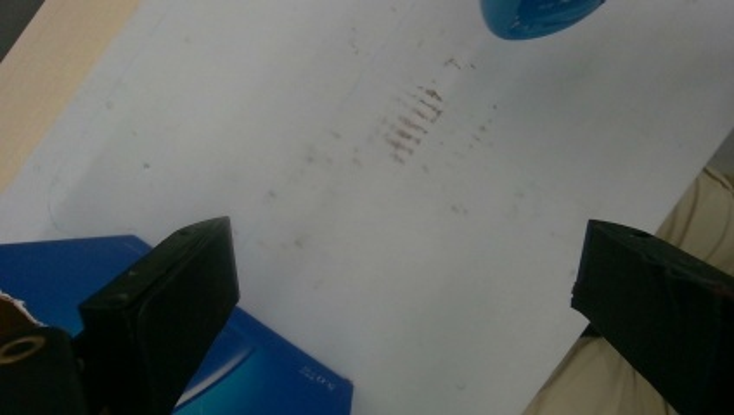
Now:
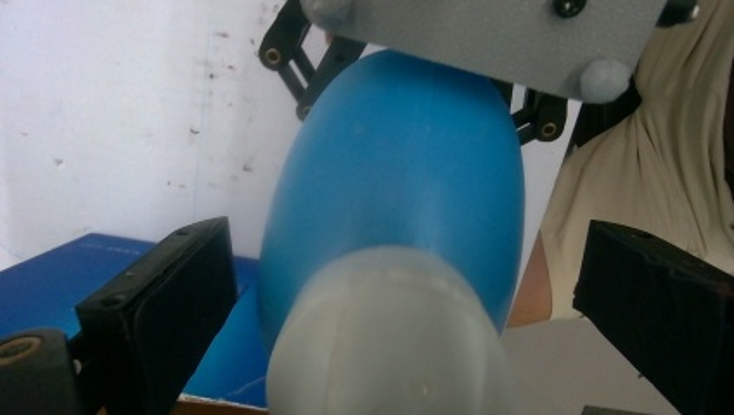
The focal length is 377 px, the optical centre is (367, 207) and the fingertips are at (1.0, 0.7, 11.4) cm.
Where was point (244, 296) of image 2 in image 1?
[252, 361]
